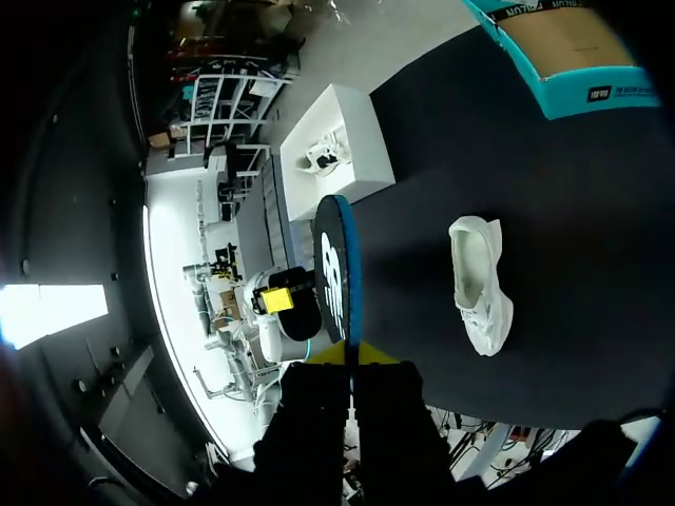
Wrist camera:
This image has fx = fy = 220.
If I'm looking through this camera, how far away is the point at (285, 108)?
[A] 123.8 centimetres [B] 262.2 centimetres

B

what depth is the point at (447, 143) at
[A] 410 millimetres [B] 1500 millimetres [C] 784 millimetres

A

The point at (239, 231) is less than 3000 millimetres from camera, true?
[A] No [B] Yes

B

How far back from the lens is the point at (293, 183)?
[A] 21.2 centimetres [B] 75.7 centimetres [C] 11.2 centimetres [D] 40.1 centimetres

B

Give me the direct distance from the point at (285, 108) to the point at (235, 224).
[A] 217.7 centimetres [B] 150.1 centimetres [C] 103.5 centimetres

A

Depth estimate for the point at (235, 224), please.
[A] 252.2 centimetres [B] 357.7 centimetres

B

